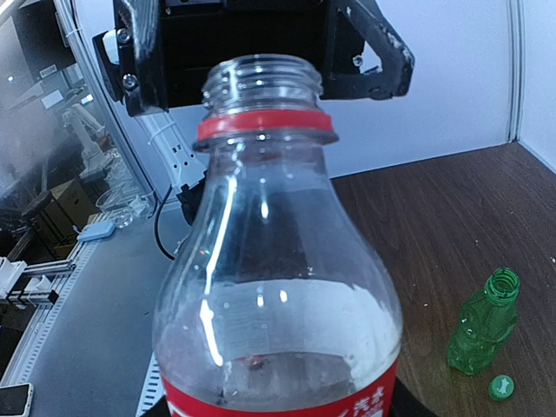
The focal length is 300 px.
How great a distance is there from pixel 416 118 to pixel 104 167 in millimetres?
1225

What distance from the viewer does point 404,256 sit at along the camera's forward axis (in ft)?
1.426

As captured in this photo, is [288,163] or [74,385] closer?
[288,163]

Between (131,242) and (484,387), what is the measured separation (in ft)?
2.485

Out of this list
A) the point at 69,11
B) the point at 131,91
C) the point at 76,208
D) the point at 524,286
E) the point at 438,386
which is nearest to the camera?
the point at 131,91

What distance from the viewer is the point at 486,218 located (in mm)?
436

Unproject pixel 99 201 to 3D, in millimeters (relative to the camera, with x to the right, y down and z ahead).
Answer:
(-632, -20, 888)

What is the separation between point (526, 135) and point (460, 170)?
26.9 centimetres

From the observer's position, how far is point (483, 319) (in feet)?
0.679

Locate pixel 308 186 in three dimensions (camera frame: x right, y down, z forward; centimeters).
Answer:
(0.6, -0.5, 6.5)

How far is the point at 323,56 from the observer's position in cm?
13.6

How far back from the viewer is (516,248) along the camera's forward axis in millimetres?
368

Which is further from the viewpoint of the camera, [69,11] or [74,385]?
[69,11]

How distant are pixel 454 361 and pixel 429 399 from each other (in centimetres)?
5.2

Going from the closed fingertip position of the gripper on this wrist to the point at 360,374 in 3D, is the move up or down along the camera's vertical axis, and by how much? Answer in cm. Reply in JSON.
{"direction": "up", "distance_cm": 2.2}

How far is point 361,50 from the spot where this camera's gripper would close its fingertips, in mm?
145

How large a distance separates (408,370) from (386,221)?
0.274 meters

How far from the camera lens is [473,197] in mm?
486

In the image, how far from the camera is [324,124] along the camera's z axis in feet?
0.213

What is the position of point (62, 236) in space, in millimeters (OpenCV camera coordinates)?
(-1887, 258, 2047)

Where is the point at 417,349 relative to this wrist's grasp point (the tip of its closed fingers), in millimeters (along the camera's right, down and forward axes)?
(167, 123, 219)

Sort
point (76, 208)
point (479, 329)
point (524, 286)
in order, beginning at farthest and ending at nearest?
point (76, 208) → point (524, 286) → point (479, 329)

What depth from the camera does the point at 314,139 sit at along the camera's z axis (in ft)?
0.215

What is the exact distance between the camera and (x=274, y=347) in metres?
0.050

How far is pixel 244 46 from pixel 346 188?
1.667 feet

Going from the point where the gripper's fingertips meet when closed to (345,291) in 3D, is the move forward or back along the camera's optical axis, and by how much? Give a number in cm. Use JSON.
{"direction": "back", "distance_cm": 3.4}

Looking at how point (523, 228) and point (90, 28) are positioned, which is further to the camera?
point (90, 28)
